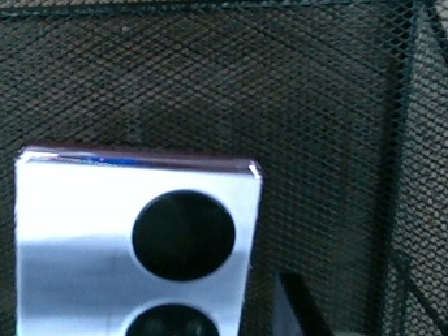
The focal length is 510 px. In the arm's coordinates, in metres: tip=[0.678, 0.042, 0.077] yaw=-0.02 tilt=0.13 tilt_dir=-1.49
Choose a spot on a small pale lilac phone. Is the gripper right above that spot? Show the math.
Small pale lilac phone: pixel (136, 270)
Where the gripper would land: (131, 285)
Offset right in the image ≈ 0.002 m
Offset up in the image ≈ 0.009 m
Image right, in the arm's axes = (cos(yaw), sin(yaw)) = (cos(-0.02), sin(-0.02)) = (1.000, -0.020)
Image up, in the arm's axes = (-sin(yaw), cos(yaw)) = (0.020, 1.000)
Move = offset right · image right + offset up · image up = 0.002 · (1.000, -0.020) + 0.009 · (0.020, 1.000) = (0.002, 0.009) m
New position = tip + move = (0.678, 0.042) + (0.002, 0.009) = (0.680, 0.051) m
Distance to move = √(0.002² + 0.009²) = 0.009 m
Lined up (within 0.02 m)? 0.009 < 0.02, so yes
